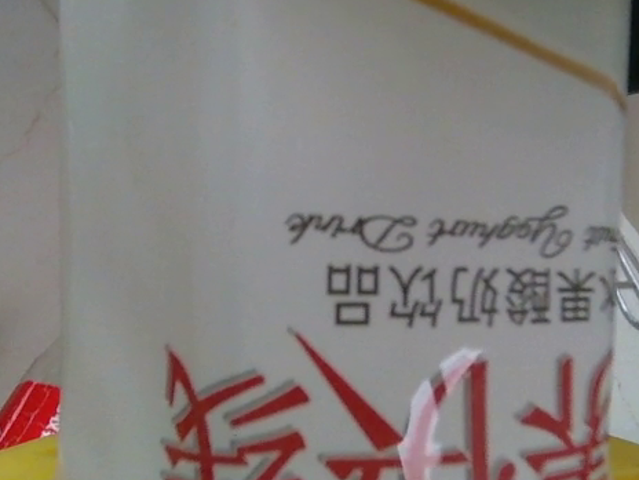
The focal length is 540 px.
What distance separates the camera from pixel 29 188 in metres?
0.278

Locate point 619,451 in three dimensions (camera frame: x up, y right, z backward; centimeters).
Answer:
(-2.9, 4.1, -7.4)

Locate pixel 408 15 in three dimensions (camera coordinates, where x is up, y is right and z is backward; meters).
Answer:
(0.019, 0.008, -0.047)

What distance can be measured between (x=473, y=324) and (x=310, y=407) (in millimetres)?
17

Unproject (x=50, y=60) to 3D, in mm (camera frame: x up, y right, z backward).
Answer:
(109, -164, -325)

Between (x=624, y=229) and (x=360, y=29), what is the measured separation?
59.2cm

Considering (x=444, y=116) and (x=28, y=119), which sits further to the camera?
(x=28, y=119)

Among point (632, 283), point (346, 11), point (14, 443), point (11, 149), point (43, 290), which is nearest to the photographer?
point (346, 11)

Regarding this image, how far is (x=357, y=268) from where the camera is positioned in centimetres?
4.7

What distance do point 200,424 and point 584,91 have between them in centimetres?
4.8

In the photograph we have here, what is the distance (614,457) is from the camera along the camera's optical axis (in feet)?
0.233

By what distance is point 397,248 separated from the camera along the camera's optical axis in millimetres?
48

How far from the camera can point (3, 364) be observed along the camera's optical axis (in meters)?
0.232

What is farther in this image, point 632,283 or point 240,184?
point 632,283

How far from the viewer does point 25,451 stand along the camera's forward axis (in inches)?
3.08

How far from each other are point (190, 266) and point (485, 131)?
29 mm

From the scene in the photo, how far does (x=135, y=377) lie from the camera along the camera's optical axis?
51 millimetres

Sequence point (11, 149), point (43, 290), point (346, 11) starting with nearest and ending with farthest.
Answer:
point (346, 11) < point (43, 290) < point (11, 149)

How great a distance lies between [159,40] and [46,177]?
0.892ft

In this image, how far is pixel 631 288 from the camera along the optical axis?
1.646 ft

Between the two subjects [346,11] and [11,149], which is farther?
[11,149]

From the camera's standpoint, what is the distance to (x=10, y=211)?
267 mm

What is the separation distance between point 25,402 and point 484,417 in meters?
0.181
